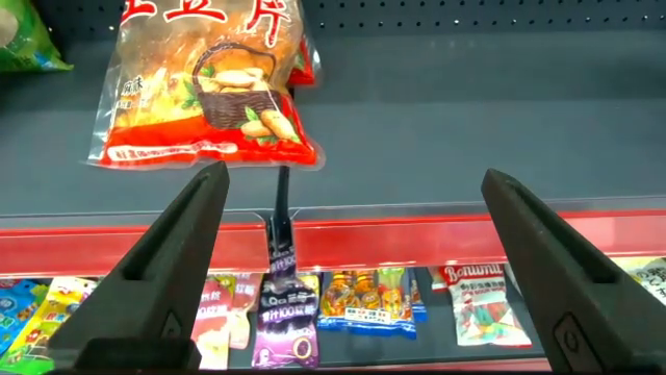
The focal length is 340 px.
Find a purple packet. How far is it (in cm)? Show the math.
Position in the image: (285, 344)
Opposite edges: (257, 322), (314, 322)
Size in the image = 314 - 257 = 57 px
Real size ≈ 10.4 cm
Depth = focal length * real size / size in the image = 340 * 10.4 / 57 = 62.0 cm
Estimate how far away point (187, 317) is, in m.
0.089
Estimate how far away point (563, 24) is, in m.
0.430
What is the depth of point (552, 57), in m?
0.393
